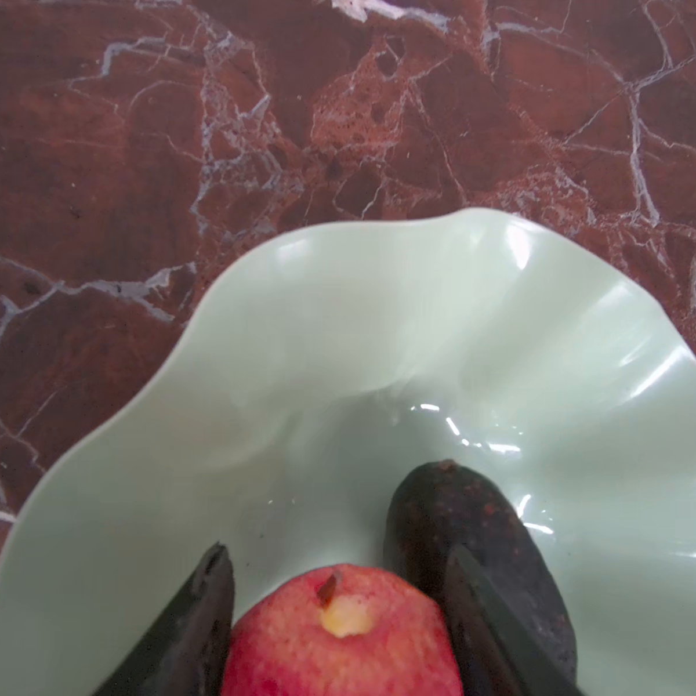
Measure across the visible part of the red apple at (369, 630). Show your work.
Physical span ≈ 4.5 cm
Edge pixels: (232, 630), (446, 630)
Span in pixels = 446 - 232 = 214 px
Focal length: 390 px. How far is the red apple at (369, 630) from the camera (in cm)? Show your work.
Depth = focal length · physical span / span in pixels = 390 · 4.5 / 214 = 8.2 cm
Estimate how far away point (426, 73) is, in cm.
19.4
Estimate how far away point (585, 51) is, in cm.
23.0
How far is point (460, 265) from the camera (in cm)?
11.8
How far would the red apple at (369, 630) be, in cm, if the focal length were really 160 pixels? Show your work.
Depth = focal length · physical span / span in pixels = 160 · 4.5 / 214 = 3.4 cm
